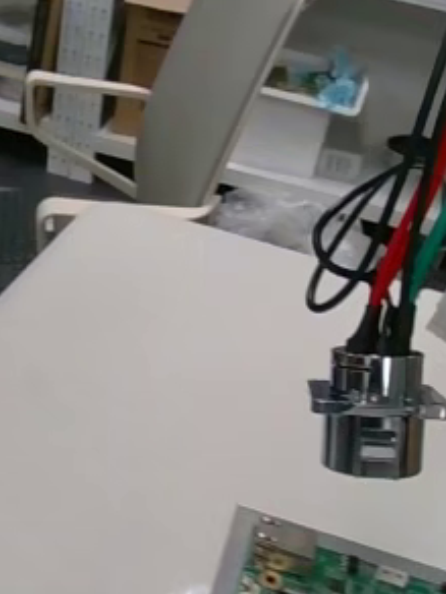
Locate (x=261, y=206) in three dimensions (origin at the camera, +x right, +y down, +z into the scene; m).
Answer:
(0.124, -0.296, 2.716)

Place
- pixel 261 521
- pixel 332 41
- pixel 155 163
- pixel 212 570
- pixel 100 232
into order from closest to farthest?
pixel 261 521 → pixel 212 570 → pixel 100 232 → pixel 155 163 → pixel 332 41

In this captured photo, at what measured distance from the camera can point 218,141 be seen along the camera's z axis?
1.09 m

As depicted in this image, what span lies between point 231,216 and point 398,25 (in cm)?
85.4

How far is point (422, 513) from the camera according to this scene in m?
0.60

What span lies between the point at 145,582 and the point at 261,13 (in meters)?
0.85

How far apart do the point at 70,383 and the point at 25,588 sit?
0.21 m

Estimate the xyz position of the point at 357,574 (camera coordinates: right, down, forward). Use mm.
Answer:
(57, 119, 335)

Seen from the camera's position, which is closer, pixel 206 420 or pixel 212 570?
pixel 212 570

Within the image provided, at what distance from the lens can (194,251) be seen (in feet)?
3.00

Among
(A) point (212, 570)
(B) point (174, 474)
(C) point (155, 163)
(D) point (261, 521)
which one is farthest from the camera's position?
(C) point (155, 163)

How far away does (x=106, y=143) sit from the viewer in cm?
271.3

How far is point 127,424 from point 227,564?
11.61 inches

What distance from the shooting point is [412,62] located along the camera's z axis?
2.83m

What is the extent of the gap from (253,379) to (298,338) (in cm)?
9.9

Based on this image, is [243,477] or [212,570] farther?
[243,477]

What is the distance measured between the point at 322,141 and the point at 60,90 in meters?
0.87

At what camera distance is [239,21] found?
3.840ft

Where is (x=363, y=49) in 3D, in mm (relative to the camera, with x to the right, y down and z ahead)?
(473, -837, 2840)

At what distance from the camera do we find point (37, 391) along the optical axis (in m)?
0.63

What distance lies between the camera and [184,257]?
893 millimetres

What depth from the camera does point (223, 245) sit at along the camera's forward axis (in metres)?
0.94
